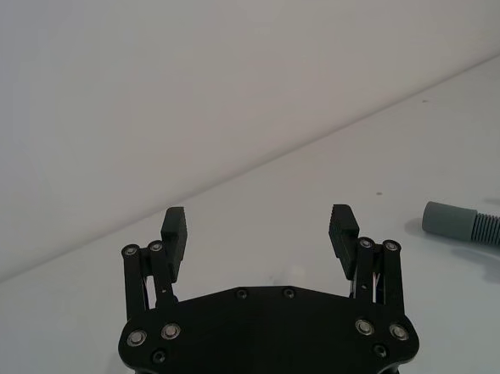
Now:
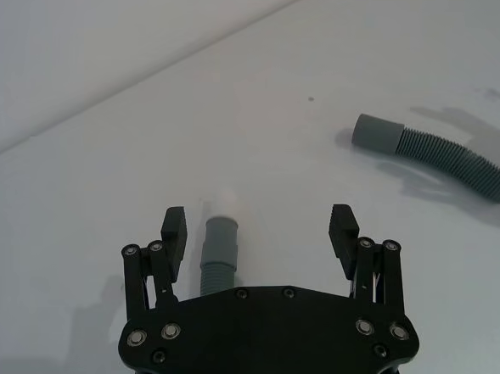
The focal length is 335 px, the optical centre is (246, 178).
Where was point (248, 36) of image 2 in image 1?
[319, 146]
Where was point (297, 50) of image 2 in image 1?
[364, 155]
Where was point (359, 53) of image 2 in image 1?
[425, 156]
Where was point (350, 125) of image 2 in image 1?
[420, 214]
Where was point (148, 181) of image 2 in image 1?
[226, 255]
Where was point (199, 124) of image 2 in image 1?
[275, 212]
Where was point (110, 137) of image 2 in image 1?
[199, 220]
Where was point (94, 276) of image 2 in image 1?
hidden
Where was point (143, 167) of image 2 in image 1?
[223, 244]
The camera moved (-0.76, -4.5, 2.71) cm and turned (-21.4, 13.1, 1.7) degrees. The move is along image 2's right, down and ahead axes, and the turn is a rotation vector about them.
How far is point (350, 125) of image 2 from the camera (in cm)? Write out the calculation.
Match in image 1: (420, 214)
Lens distortion: small
With the camera's turn undone = (420, 214) rotated by (21.4, -13.1, -1.7) degrees = (334, 85)
Parallax in y = 85 - 125 = -40 px
Pixels from centre = 85 - 178 = -93 px
Depth = (focal length * move down - pixels from centre * move ahead) / parallax = (335 * (-4.5) - (-93) * 2.71) / (-40) = (-1507.5 - (-252.03)) / (-40) = -1255.47 / (-40) = 31.4 cm
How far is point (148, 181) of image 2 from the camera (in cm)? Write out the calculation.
Match in image 1: (226, 255)
Lens distortion: small
With the camera's turn undone = (226, 255) rotated by (21.4, -13.1, -1.7) degrees = (147, 130)
Parallax in y = 130 - 181 = -51 px
Pixels from centre = 130 - 178 = -48 px
Depth = (focal length * move down - pixels from centre * move ahead) / parallax = (335 * (-4.5) - (-48) * 2.71) / (-51) = (-1507.5 - (-130.08)) / (-51) = -1377.42 / (-51) = 27.0 cm
